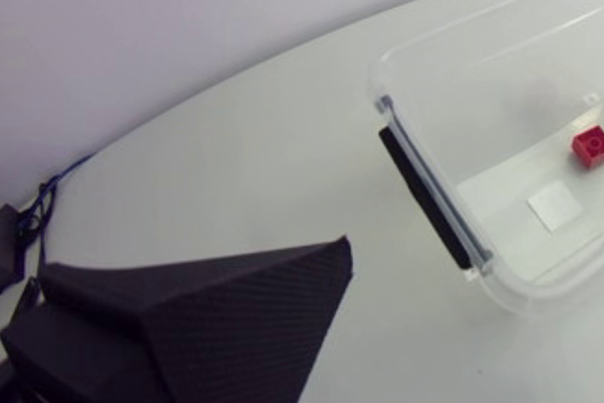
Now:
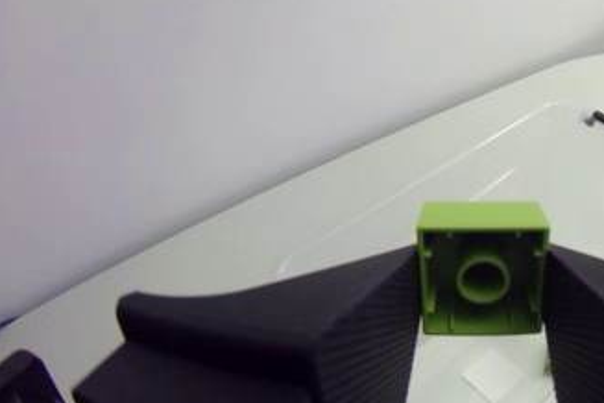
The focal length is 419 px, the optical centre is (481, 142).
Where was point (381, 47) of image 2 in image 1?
out of view
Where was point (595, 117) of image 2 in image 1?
out of view
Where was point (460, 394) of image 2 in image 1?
[522, 218]
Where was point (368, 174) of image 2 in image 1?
[460, 11]
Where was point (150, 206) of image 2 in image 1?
[243, 33]
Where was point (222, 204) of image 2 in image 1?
[315, 32]
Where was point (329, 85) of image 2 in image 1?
out of view
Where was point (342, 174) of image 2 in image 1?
[435, 10]
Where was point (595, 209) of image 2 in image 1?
out of view
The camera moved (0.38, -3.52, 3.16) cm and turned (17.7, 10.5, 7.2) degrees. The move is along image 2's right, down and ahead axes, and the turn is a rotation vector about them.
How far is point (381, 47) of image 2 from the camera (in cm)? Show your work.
Same point in image 1: out of view, so can't triangulate
Estimated depth ≈ 52.8 cm
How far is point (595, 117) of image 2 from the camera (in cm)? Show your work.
Same point in image 1: out of view, so can't triangulate
Estimated depth ≈ 34.1 cm
